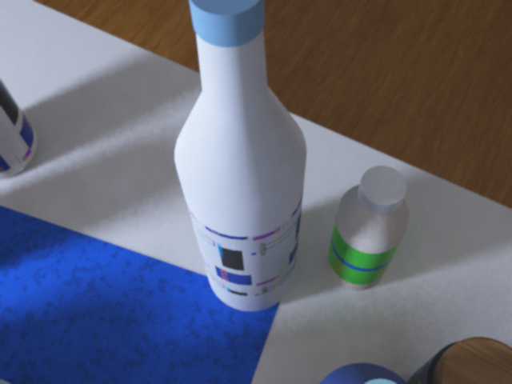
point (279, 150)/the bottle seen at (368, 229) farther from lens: The bottle seen at (368, 229).
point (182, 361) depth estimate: 441 millimeters.
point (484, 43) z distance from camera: 1638 millimeters.
